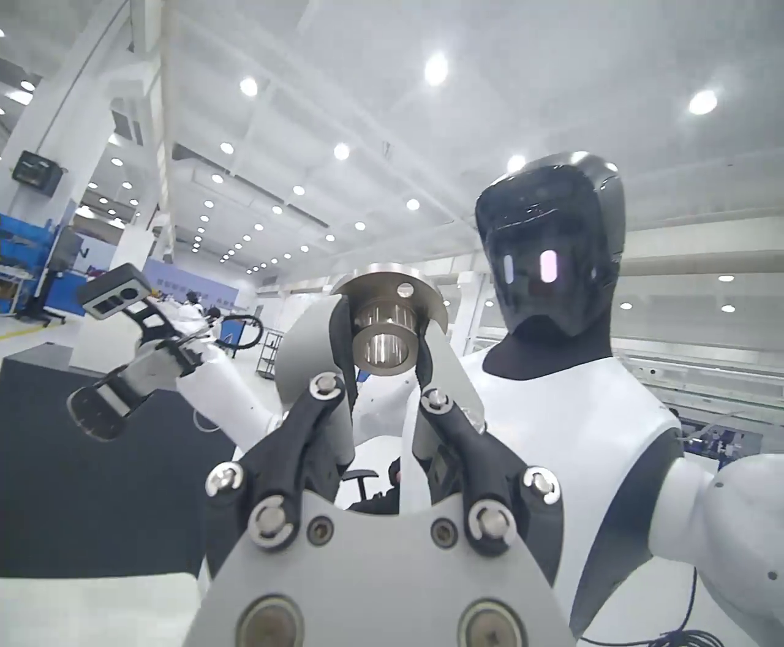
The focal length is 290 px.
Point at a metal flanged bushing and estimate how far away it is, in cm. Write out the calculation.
Location: (390, 297)
Endpoints: (377, 263), (410, 367)
Size in pixels = sqrt((410 - 377)^2 + (367 - 263)^2) = 109 px
Physical size ≈ 5.2 cm
Depth = focal length * physical size / size in pixels = 290 * 5.2 / 109 = 13.8 cm
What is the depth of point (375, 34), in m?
3.265
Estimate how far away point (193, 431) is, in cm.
104.9
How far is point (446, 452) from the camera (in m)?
0.081
